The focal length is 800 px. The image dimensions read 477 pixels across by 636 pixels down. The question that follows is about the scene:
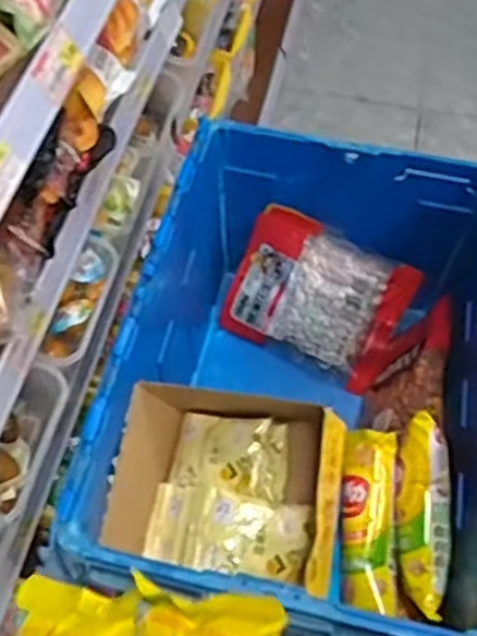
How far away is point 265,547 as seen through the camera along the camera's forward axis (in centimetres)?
83.0

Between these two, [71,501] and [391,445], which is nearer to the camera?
[71,501]

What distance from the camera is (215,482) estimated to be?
0.866m

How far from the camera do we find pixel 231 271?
1.243 m

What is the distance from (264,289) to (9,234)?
0.543 metres

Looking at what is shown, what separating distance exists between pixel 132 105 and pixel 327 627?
559 mm

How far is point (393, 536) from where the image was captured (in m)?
0.857

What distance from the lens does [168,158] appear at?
1148 millimetres

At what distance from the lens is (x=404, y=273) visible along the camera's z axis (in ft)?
3.705

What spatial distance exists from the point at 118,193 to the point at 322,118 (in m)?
1.361

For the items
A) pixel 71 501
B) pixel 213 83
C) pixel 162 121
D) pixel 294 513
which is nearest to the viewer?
pixel 71 501

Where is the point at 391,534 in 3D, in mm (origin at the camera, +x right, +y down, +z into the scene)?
(158, 223, 858)

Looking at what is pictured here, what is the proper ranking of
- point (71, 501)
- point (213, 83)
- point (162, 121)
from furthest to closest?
point (213, 83) → point (162, 121) → point (71, 501)

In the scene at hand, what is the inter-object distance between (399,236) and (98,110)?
507mm

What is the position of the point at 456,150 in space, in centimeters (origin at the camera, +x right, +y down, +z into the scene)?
(59.4, -45.8, 217.0)

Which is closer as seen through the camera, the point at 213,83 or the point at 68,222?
the point at 68,222

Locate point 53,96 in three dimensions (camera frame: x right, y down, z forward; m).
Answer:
(-0.152, -0.181, 0.638)

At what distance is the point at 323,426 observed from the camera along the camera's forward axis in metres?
0.849

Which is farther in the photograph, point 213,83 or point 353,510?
point 213,83

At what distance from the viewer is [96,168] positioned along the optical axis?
799mm

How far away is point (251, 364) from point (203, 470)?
327mm

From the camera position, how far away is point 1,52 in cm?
60.4

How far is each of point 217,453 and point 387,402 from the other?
281mm
